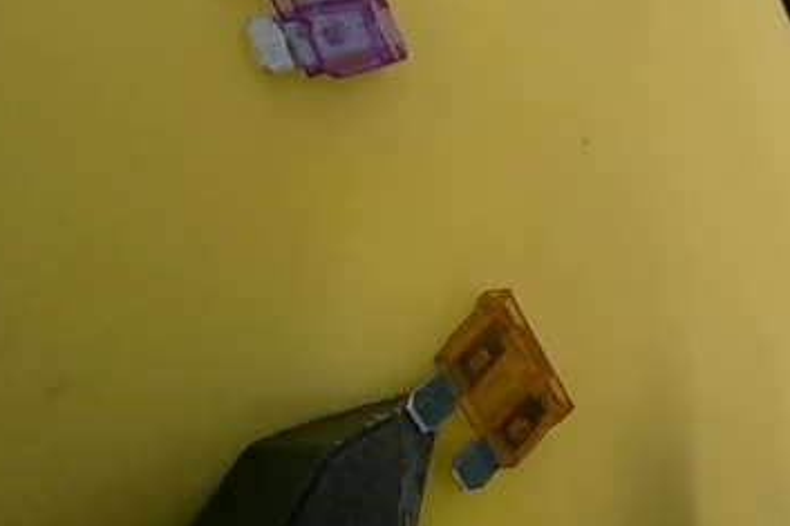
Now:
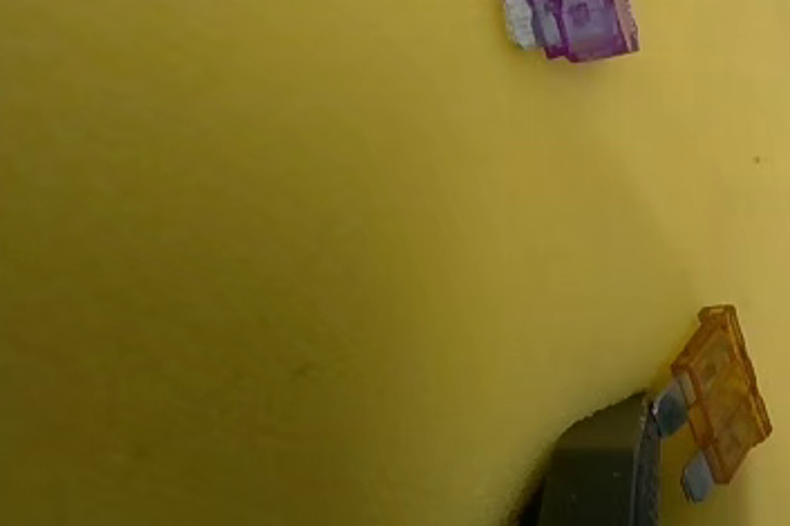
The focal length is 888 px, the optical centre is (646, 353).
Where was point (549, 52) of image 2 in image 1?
[308, 72]
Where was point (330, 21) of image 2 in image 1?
[42, 77]
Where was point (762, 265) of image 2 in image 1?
[585, 247]
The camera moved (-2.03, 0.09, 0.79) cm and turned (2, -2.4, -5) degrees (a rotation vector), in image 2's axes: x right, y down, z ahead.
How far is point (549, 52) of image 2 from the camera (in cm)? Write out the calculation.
Same point in image 1: (308, 72)
Lens distortion: small
Corrected for the turn = (308, 72) rotated by (-2, 2.4, 5) degrees = (377, 83)
Shift in x = 377 - 549 = -172 px
Pixels from centre = 377 - 646 = -269 px
Depth = (focal length × move right - pixels from centre × move ahead) / shift = (888 × (-2.03) - (-269) × 0.79) / (-172) = (-1802.64 - (-212.51)) / (-172) = -1590.13 / (-172) = 9.2 cm
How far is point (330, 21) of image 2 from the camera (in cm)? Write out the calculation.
Same point in image 1: (42, 77)
Lens distortion: too large to triangulate
Estimated depth ≈ 6.6 cm
